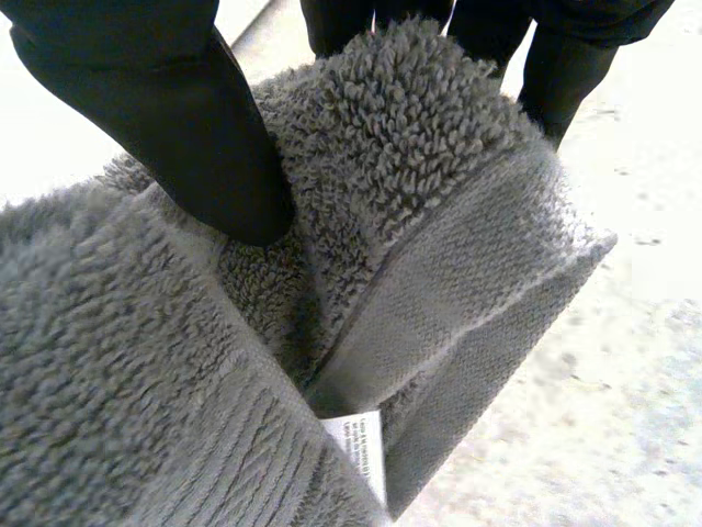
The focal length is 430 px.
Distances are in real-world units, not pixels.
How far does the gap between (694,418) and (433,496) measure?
0.974ft

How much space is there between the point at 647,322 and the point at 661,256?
0.262ft

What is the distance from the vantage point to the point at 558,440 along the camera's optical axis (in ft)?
1.612

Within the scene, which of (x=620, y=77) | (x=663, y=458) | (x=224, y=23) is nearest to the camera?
(x=663, y=458)

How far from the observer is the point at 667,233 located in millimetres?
504

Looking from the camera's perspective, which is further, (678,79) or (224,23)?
(224,23)

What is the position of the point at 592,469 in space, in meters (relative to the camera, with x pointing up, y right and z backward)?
(-0.232, 0.272, -0.474)

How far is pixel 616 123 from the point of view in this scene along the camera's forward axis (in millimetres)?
553

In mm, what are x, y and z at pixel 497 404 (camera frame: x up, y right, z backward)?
(-175, 182, -522)

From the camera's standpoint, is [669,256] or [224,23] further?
[224,23]

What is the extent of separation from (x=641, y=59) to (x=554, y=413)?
1.542ft

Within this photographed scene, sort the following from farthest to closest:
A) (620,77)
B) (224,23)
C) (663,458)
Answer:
(224,23), (620,77), (663,458)

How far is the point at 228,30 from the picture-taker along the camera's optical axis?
807 millimetres

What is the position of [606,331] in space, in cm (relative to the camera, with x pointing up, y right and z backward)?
(-8.3, 30.3, -50.1)

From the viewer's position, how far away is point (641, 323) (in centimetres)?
49.1

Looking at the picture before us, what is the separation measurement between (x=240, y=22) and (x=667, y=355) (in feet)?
2.799

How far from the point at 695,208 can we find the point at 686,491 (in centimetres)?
31.0

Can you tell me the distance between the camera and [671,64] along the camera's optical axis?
549mm

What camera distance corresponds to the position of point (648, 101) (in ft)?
1.796

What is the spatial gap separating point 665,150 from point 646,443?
0.345m

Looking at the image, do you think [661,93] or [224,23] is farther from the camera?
[224,23]

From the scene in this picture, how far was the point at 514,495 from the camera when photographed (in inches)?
19.42

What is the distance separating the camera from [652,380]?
18.68 inches
